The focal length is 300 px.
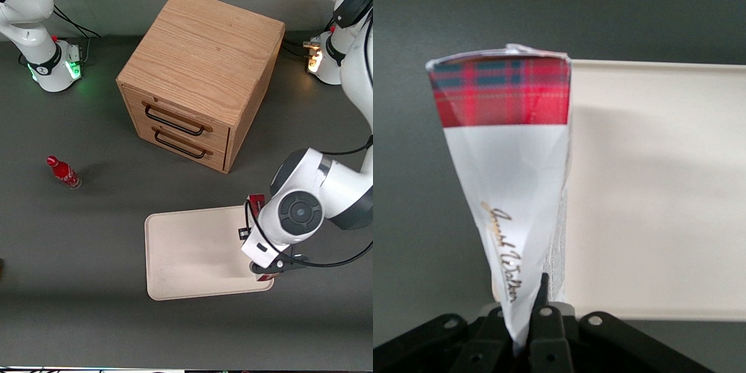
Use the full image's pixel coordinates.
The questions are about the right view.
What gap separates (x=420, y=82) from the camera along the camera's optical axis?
28.2 cm

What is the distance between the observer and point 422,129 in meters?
0.29

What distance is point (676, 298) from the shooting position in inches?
13.43

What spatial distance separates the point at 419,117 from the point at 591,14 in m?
0.19

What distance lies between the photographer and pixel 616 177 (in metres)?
0.31

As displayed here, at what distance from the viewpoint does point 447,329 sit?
0.338 ft

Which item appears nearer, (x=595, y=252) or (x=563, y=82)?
(x=563, y=82)

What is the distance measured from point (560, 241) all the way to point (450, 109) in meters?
0.25

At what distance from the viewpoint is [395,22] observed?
26.8 cm

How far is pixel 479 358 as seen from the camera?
83 mm

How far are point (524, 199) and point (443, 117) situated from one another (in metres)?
0.04

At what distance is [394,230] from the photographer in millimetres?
317

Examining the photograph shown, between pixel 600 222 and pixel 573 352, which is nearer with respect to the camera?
pixel 573 352

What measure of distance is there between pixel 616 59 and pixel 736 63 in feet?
0.36

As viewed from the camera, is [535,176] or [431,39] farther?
[431,39]

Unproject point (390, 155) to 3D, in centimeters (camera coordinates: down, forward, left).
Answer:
(-3.1, 29.8, 17.0)

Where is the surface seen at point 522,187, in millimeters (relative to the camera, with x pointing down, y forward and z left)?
(0, 95, 12)
